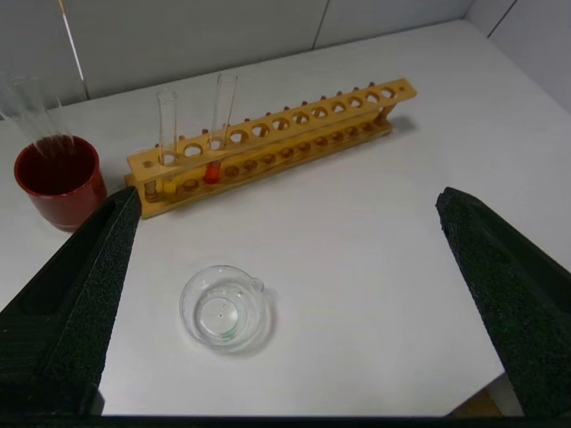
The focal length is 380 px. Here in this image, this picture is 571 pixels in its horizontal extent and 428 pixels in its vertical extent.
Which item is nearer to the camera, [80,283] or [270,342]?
[80,283]

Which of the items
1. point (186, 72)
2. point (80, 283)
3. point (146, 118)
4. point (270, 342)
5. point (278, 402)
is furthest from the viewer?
point (186, 72)

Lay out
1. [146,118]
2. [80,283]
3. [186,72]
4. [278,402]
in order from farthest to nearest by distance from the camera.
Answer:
[186,72]
[146,118]
[278,402]
[80,283]

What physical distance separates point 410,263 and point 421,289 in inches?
1.45

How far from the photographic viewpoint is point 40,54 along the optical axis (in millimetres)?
456

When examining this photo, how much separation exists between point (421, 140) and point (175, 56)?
412mm

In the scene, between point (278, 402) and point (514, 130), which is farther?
point (514, 130)

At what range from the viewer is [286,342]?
0.43 metres

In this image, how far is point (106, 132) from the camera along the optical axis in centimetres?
51.9

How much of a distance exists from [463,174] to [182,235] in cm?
44.6

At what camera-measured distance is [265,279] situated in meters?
0.47

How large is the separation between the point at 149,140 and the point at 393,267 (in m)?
0.38

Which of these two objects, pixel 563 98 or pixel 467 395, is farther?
pixel 563 98

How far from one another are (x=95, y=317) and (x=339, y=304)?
411 millimetres

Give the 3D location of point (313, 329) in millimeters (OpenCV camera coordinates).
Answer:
(32, 134, 449)

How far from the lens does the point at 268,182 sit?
1.760 feet

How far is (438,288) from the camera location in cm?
51.1

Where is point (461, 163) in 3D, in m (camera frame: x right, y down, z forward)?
(0.281, -0.082, 0.636)

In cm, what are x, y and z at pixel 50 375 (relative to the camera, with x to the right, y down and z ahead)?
(-4.1, 2.9, 6.4)

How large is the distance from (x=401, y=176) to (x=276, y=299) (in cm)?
28.1

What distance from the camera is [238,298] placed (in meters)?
0.45

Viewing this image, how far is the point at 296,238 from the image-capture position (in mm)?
503

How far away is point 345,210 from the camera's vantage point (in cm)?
54.2
